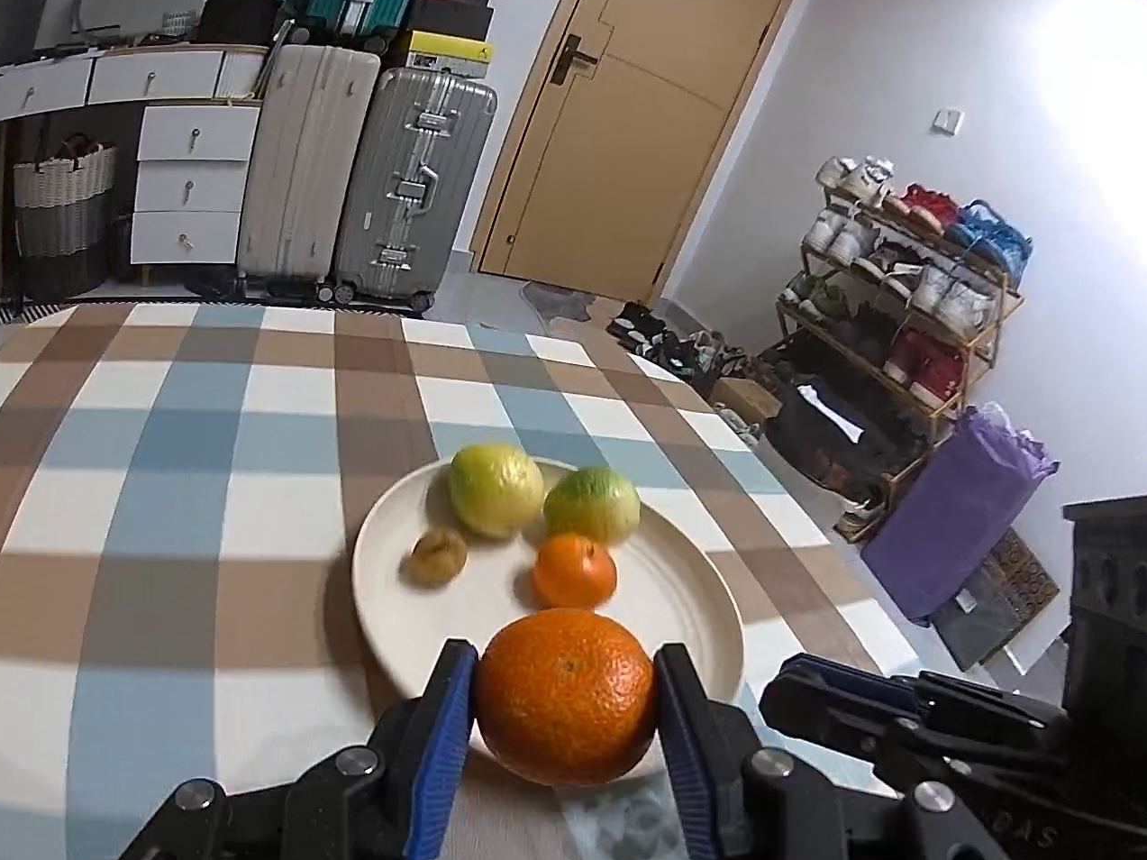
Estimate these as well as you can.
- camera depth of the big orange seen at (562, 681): 107 millimeters
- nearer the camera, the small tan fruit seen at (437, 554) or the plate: the small tan fruit
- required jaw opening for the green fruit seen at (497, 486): 49 millimeters
